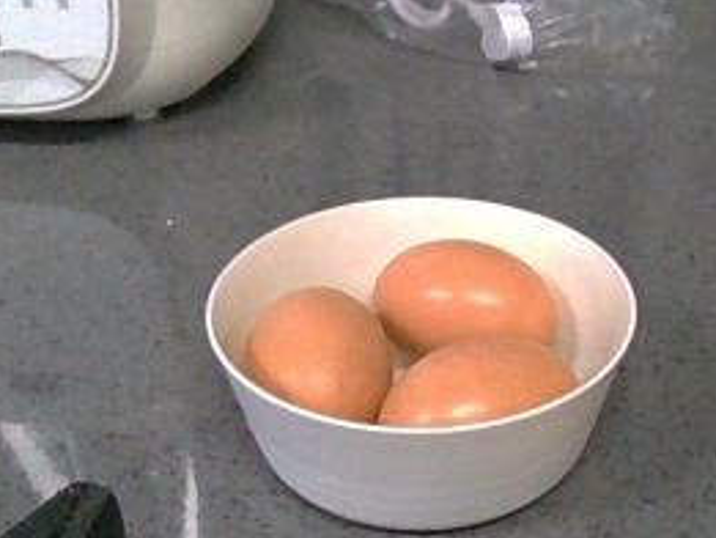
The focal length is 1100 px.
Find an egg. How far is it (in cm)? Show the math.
Pixel: (473, 380)
Endpoints: (386, 393), (568, 367)
Apparent span = √((568 − 386)² + (393 − 367)²) = 184 px
Physical span ≈ 4.8 cm
Depth = focal length × physical span ÷ apparent span = 1100 × 4.8 ÷ 184 = 28.7 cm
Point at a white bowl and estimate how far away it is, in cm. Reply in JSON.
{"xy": [363, 473], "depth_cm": 27.0}
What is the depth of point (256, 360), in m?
0.30
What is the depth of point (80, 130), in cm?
51.4
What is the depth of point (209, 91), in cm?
55.6
